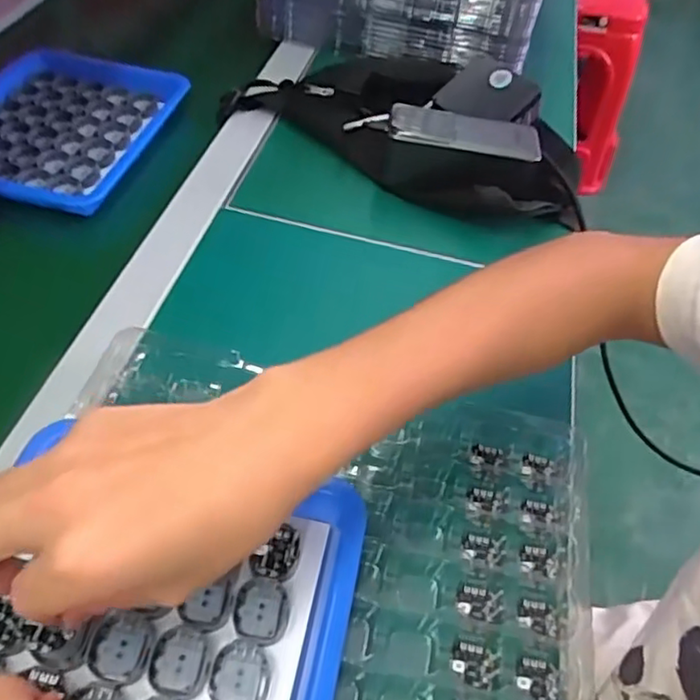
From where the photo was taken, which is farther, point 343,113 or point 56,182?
point 343,113

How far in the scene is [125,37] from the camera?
1.153 metres

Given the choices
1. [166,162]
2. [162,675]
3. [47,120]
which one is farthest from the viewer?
[166,162]

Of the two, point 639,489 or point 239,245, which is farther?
point 639,489

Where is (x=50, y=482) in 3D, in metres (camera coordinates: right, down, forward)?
(-0.100, 0.045, 0.201)

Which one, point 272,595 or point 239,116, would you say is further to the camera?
point 239,116

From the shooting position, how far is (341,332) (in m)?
0.518

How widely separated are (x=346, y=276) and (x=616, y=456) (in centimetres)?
87.0

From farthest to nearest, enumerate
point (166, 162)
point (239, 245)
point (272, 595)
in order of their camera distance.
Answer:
1. point (166, 162)
2. point (239, 245)
3. point (272, 595)

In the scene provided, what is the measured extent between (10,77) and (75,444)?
1.787 ft

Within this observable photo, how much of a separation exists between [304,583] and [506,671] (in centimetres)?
11.1

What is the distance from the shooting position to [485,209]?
502 millimetres

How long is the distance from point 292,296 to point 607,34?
1349 mm

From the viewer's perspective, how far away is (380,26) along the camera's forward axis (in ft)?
2.166

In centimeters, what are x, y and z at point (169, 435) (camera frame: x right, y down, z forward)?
(-6.4, 3.1, 21.5)

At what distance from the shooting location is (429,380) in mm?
259

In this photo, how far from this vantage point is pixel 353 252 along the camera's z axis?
493mm

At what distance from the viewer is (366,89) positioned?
583 millimetres

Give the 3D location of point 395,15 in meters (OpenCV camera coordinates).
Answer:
(0.046, -0.342, 0.652)

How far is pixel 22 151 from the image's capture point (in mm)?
524

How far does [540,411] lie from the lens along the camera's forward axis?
14.48 inches

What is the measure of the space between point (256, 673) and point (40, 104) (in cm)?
53.6

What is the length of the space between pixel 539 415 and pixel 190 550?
23.8cm
